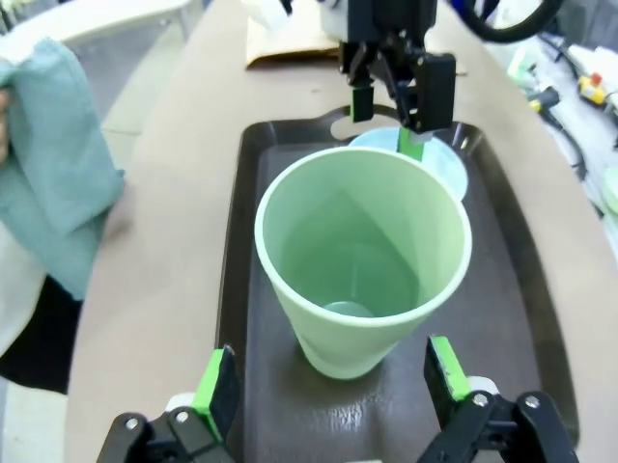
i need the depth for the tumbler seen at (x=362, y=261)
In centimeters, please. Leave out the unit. 23.4
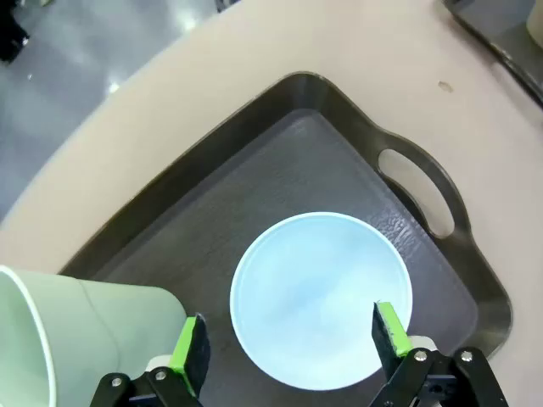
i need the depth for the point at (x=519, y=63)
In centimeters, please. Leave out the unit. 23.2
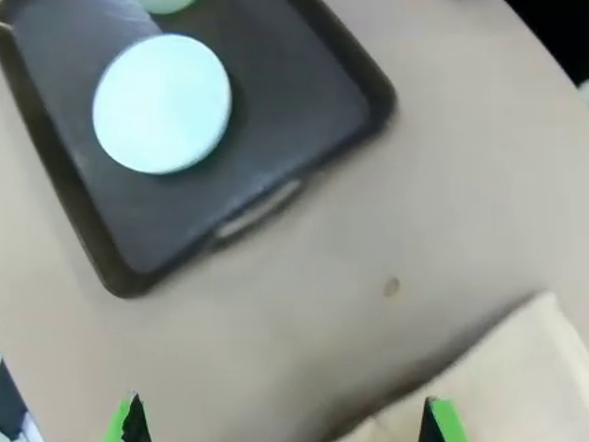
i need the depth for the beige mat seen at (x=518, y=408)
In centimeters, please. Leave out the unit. 33.8
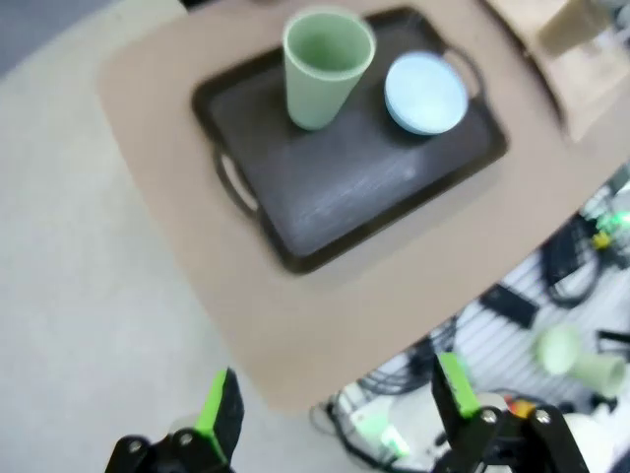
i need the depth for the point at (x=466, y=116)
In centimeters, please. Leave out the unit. 49.1
